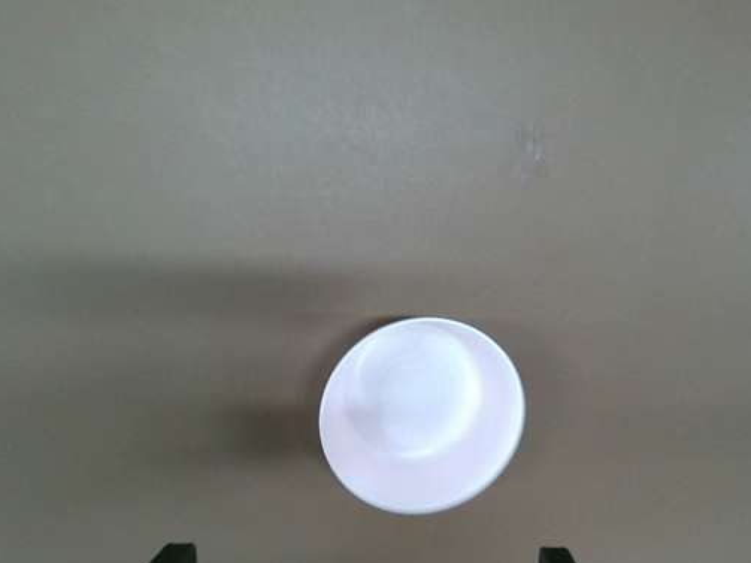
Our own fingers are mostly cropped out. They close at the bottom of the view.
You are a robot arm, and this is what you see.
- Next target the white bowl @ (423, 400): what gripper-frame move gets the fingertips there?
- You'd move 21 mm to the right, 3 mm up and 218 mm forward.
